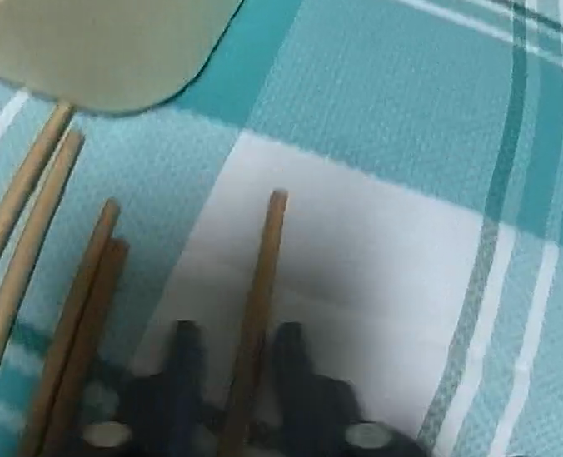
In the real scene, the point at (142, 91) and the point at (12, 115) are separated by 0.046 m, point to point.
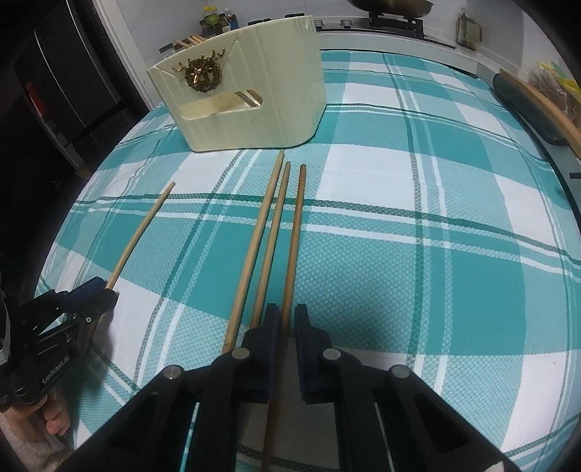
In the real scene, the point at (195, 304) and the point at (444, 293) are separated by 0.163 m, point to point.
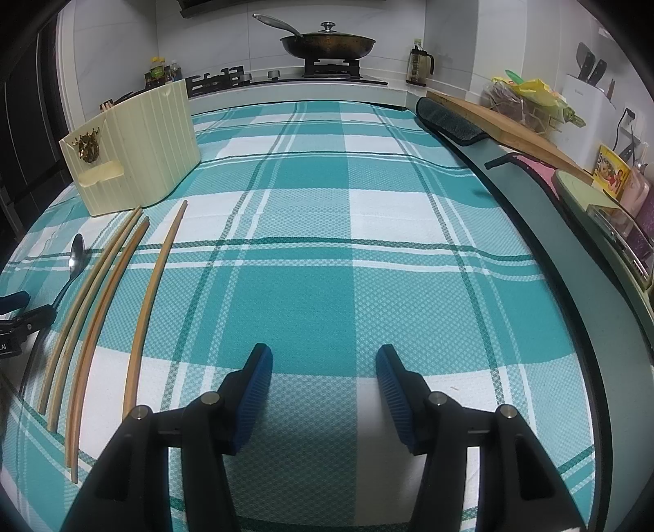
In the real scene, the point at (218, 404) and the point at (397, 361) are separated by 0.074 m, point to point.
